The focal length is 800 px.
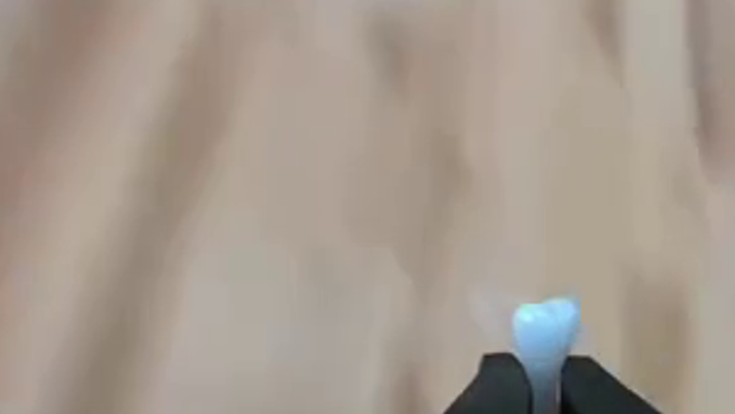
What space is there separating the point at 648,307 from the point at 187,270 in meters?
0.20

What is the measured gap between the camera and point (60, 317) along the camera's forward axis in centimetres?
29.7

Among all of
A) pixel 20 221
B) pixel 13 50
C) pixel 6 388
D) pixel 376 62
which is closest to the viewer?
pixel 6 388

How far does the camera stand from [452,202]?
0.35 m

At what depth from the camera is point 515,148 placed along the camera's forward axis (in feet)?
1.23

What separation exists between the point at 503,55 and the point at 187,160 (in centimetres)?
16.9

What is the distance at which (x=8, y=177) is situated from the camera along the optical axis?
0.32 m

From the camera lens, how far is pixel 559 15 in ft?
1.42

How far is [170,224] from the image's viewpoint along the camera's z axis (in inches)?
12.76

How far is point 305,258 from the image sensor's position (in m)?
0.33

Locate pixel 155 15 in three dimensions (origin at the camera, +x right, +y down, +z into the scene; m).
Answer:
(-0.094, -0.086, 0.381)

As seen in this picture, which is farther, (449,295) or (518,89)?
(518,89)

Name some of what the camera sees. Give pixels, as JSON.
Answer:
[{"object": "pale trinket", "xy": [542, 331]}]

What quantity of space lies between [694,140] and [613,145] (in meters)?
0.05

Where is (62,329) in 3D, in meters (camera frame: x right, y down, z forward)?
(-0.107, 0.044, 0.294)

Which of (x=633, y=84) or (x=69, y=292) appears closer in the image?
(x=69, y=292)

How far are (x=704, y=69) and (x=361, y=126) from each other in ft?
0.67

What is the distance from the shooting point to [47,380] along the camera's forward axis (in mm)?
284
